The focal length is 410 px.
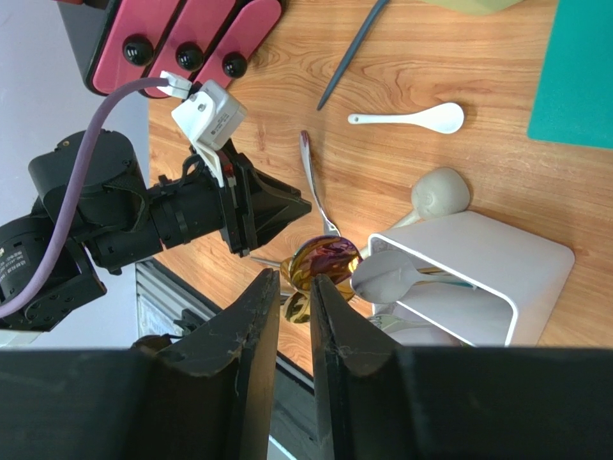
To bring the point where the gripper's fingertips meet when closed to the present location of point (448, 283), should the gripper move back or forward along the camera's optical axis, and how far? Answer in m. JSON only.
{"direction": "forward", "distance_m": 0.151}

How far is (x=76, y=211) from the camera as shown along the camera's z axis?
290 millimetres

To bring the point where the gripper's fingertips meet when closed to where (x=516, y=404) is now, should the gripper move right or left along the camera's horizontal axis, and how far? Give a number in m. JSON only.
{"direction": "right", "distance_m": 0.021}

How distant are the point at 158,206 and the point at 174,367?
32.5 centimetres

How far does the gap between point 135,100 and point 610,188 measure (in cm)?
75.5

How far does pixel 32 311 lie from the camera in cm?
29.8

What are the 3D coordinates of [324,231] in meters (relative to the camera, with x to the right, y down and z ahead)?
(0.021, 0.002, 0.477)

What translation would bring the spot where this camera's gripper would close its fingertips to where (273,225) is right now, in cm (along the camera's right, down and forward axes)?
(-2.8, -2.1, 26.4)

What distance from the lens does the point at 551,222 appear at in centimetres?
31.4

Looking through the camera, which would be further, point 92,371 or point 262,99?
point 262,99

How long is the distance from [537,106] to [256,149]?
34.0 cm

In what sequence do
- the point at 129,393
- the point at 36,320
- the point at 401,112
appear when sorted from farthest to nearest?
the point at 401,112 → the point at 36,320 → the point at 129,393

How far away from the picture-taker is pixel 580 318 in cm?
31.1

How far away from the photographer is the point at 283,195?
0.400 metres

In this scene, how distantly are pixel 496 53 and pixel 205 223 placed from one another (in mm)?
273

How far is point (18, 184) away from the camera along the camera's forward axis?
686mm

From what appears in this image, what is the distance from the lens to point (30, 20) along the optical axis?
63.2 cm

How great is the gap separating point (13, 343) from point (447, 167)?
387 millimetres

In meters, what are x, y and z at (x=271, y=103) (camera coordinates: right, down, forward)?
(-0.044, -0.157, 0.506)

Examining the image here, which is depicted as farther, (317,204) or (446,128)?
(317,204)

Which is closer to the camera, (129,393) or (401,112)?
(129,393)

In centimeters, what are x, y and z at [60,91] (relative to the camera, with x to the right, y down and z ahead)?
(-42.2, -23.8, 68.9)

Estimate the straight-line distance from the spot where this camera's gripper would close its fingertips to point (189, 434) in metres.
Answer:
0.102

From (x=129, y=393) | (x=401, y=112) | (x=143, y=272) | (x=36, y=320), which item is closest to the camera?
(x=129, y=393)

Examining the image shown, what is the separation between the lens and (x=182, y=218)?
0.351 meters

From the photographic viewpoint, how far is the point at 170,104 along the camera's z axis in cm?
67.5

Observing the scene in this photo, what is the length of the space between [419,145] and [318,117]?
0.422 feet
